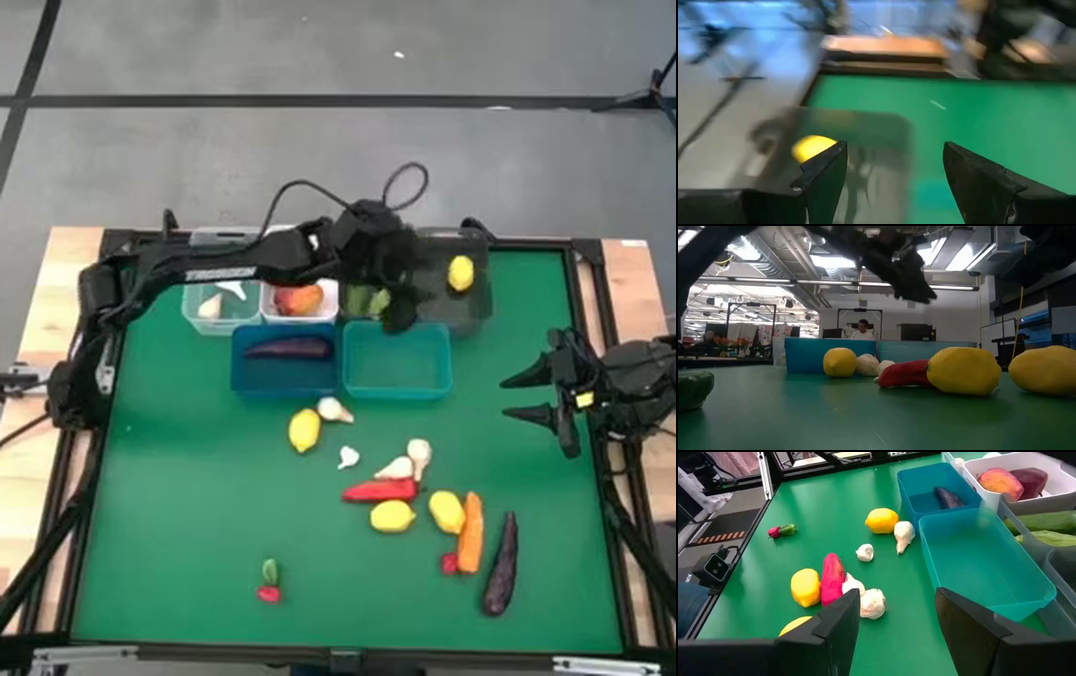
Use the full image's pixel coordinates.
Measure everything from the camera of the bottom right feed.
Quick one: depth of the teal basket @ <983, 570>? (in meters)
0.334
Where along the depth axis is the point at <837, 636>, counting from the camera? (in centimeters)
6.9
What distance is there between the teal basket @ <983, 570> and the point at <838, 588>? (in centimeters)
24.0
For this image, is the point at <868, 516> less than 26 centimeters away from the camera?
Nope.
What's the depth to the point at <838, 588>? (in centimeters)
31.8
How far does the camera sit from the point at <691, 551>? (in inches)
81.8
